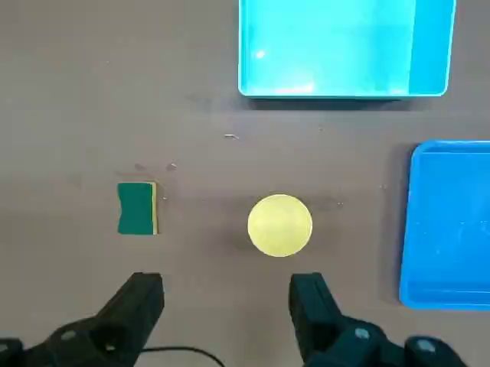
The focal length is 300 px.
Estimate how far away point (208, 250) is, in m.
0.602
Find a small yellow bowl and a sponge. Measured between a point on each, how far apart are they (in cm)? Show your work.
Small yellow bowl: pixel (279, 219), depth ≈ 55.2 cm
Sponge: pixel (136, 195), depth ≈ 58.7 cm
Gap across the image ≈ 28.4 cm
Depth gap = 58.7 − 55.2 = 3.5 cm
Total distance = √(gap across the image² + depth gap²) = √(28.4² + 3.5²) = 28.6 cm
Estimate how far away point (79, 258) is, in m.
0.614
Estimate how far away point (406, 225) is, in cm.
56.5
